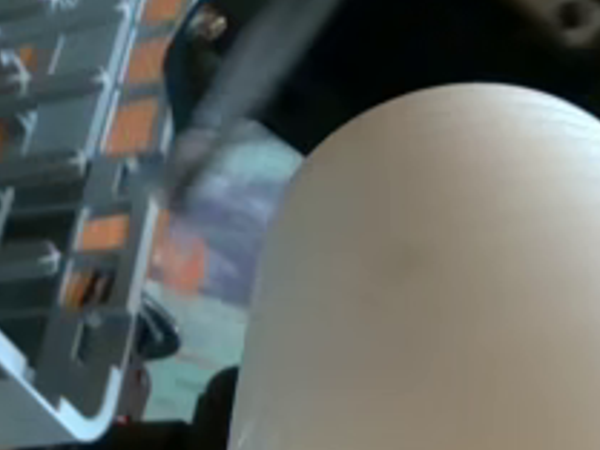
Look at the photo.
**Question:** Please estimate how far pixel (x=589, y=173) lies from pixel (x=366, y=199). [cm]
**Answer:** It comes to 2.4 cm.

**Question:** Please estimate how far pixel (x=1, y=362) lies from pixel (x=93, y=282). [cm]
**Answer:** It comes to 10.8 cm.

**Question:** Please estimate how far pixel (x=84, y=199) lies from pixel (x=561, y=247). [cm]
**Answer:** It comes to 38.5 cm.

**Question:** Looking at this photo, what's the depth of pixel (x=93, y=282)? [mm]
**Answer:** Maybe 430 mm.

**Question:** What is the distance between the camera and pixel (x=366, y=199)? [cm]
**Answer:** Maybe 10.5 cm.

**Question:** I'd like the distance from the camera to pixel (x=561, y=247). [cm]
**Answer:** It's about 8.2 cm away.

